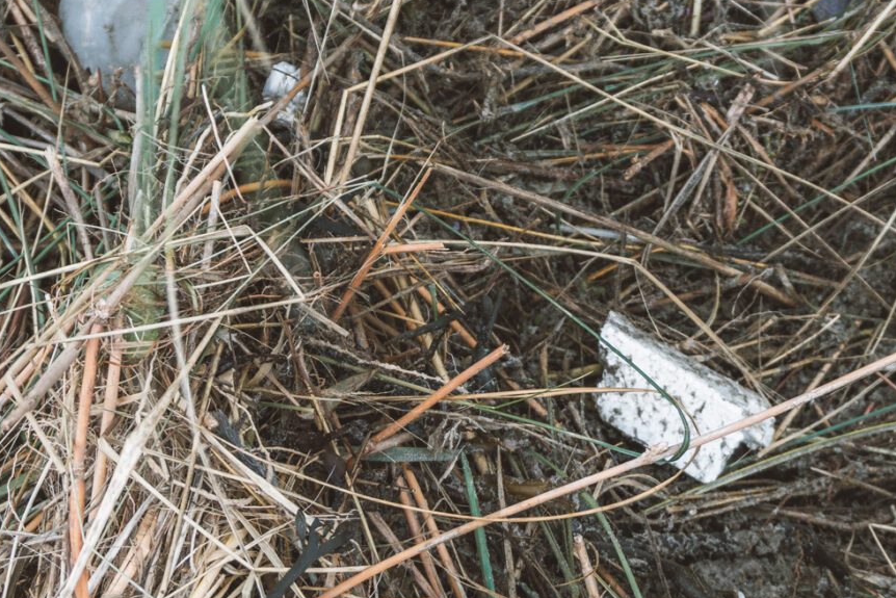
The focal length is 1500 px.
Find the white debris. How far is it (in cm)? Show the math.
Position in the image: (674, 400)
Edges: (599, 347), (759, 447)
Apparent size = √((759 - 599)² + (447 - 347)²) = 189 px
Real size ≈ 7.8 cm
Distance from the camera = focal length · real size / apparent size = 1500 · 7.8 / 189 = 61.9 cm
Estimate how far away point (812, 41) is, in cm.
68.0
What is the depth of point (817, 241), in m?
0.674
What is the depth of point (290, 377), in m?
0.580
